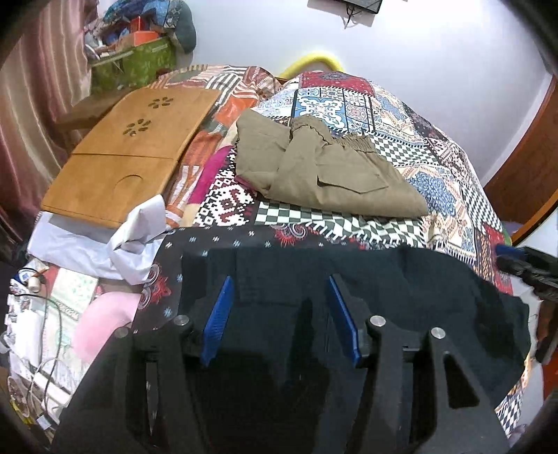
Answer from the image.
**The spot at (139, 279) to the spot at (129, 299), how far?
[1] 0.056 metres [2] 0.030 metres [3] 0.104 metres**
[1] 0.056 metres

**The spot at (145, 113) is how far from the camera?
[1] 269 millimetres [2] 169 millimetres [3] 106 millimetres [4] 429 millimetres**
[4] 429 millimetres

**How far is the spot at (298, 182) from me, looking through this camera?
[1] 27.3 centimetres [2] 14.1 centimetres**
[1] 27.3 centimetres

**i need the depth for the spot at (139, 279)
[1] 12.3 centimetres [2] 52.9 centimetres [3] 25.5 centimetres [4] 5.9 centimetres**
[3] 25.5 centimetres

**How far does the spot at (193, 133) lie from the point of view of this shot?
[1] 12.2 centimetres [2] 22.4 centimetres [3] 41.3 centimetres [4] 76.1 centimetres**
[3] 41.3 centimetres

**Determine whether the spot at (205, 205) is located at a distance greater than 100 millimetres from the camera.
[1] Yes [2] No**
[1] Yes

